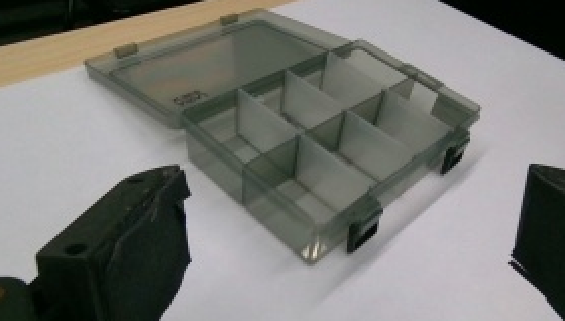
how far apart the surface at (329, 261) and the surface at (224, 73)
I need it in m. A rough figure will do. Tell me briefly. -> Measured point to point, the surface at (329, 261) and the surface at (224, 73) are 0.20 m apart.
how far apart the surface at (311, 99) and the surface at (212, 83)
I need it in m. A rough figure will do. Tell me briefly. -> Measured point to point, the surface at (311, 99) and the surface at (212, 83) are 0.09 m apart.
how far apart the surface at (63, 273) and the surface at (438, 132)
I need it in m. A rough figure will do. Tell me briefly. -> Measured point to point, the surface at (63, 273) and the surface at (438, 132) are 0.30 m apart.
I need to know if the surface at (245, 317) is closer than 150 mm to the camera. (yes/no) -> No.
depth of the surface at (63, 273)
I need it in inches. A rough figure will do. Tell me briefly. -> The z-distance from the camera to the surface at (63, 273) is 3 in.
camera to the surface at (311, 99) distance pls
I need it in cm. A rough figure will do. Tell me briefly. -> The distance from the camera to the surface at (311, 99) is 34 cm.
